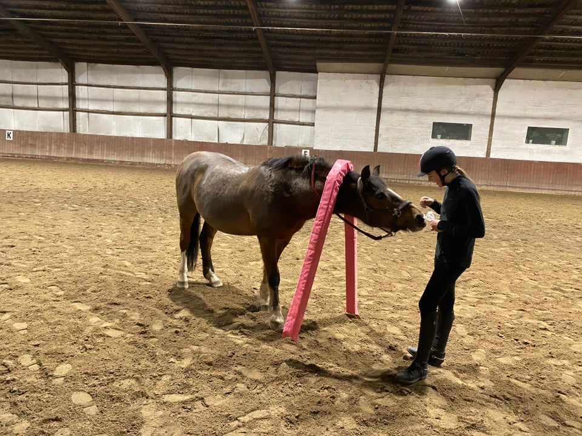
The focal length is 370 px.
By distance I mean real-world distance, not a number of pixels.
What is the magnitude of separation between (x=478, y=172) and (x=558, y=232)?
8.46m

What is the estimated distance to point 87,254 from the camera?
4.88 metres

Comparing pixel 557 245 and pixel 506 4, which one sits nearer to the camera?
pixel 557 245

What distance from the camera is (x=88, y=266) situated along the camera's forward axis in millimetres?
4445

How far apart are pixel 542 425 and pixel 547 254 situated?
4822mm

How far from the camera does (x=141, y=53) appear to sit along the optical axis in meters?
17.1

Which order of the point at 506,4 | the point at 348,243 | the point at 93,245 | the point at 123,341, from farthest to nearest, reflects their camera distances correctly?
the point at 506,4 > the point at 93,245 > the point at 348,243 > the point at 123,341

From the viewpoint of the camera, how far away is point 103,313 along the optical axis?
10.9 ft

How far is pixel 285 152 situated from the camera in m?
16.4

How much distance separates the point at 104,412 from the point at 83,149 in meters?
18.2

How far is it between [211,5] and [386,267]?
1261cm

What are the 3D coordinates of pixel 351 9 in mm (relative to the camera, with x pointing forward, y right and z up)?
(13156, 2177, 7440)

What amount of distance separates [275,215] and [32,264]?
3177mm

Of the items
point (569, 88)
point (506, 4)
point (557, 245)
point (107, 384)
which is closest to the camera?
point (107, 384)

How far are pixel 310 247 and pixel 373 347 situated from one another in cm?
103

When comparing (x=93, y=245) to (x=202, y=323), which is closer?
(x=202, y=323)

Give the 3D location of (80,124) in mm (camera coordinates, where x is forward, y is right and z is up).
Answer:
(18703, -10670, 4757)

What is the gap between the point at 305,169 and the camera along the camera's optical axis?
125 inches

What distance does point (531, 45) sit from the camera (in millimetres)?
13711

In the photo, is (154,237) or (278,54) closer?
(154,237)

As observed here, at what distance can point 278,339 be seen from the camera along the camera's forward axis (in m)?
3.09

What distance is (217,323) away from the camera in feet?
10.9

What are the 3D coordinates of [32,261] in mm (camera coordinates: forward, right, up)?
(4449, -3124, -524)
